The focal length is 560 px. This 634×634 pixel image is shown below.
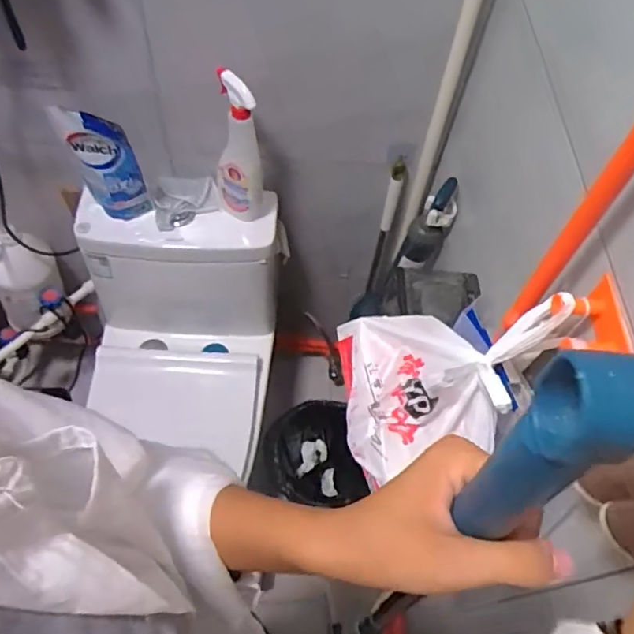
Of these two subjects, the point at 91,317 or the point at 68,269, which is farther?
the point at 91,317

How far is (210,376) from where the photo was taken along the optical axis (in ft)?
4.049

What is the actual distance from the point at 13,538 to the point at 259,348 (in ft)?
3.714

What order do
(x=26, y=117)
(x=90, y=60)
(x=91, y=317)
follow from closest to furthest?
(x=90, y=60)
(x=26, y=117)
(x=91, y=317)

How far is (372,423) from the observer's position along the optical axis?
610mm

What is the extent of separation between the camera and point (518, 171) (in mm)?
1013

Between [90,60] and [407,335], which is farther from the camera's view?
[90,60]

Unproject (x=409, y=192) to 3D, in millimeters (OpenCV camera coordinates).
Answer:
(196, -265, 1177)

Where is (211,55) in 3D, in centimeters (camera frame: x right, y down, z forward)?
(-18.0, -44.7, 94.9)

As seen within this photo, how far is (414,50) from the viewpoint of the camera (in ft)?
3.080

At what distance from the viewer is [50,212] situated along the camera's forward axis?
1.194 metres

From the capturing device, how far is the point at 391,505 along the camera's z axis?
0.275 meters

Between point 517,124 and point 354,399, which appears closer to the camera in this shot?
point 354,399

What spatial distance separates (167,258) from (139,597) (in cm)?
87.8

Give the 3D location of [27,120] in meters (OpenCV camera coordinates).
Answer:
(-0.528, -0.360, 1.016)

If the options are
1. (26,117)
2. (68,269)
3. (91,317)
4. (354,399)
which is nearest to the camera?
(354,399)

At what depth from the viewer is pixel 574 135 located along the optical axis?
3.021ft

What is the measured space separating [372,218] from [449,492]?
3.258 feet

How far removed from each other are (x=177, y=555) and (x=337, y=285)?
109.2 cm

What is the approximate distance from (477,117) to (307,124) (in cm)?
30.8

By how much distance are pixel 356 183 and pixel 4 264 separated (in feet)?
2.576

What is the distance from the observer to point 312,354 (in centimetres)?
166.8

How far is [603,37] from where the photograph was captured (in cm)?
82.8
